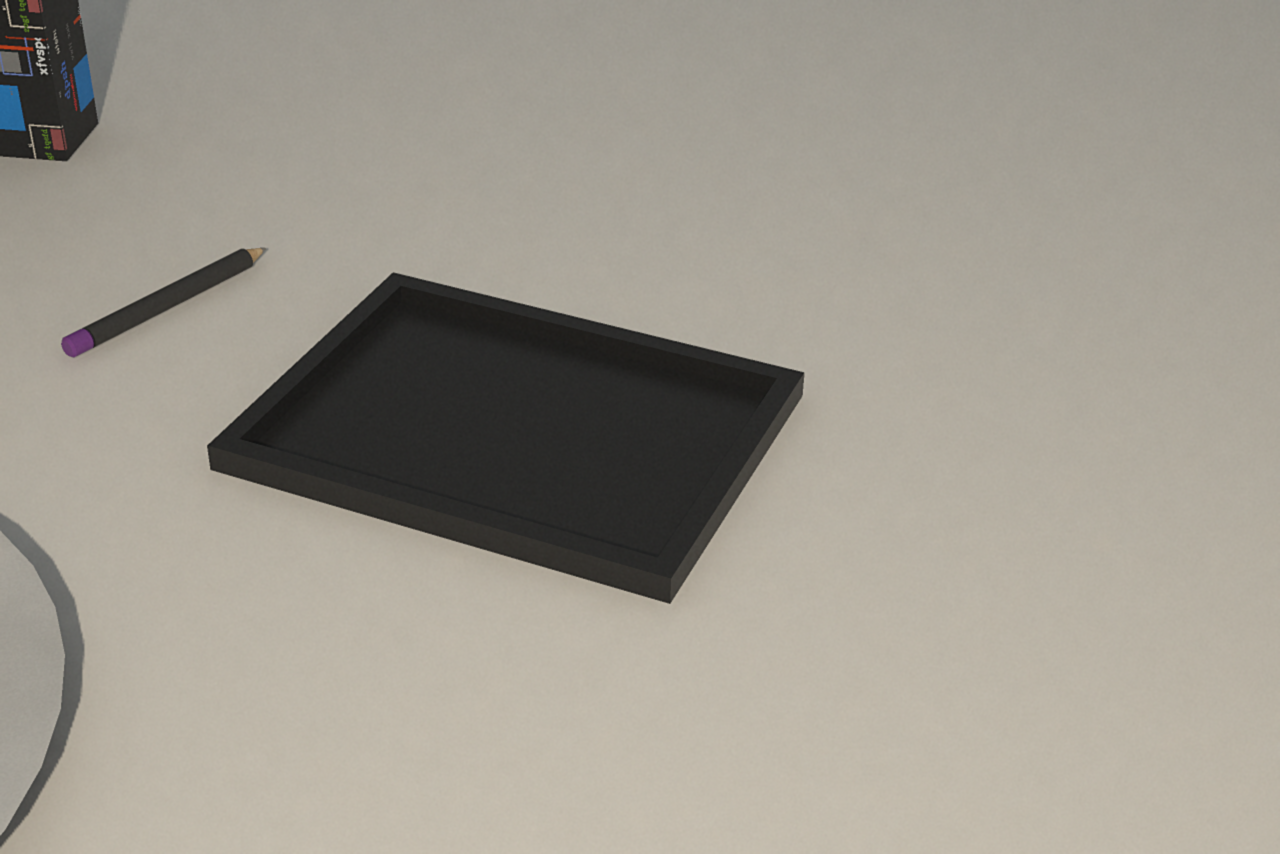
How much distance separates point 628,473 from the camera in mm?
615

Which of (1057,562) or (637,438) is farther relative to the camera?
(637,438)

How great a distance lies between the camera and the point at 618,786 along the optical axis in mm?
503

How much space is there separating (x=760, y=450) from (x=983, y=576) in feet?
0.292

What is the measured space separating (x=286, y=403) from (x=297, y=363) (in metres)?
0.020

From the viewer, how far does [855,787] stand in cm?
50.4

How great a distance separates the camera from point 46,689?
0.507 metres

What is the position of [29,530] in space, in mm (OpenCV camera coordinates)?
(-195, 33, 589)

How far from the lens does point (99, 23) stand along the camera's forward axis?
91.9 cm

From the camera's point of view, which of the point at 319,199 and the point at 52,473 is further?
the point at 319,199

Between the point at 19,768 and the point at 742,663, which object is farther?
the point at 742,663

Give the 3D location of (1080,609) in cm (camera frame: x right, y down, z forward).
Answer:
(13.5, 5.6, 56.7)

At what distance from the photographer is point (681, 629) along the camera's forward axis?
1.824ft

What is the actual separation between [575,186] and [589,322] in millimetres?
127

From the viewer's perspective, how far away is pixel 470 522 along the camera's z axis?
0.581 m

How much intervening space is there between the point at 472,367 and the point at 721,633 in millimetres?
163

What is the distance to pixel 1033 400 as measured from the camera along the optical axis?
661 mm
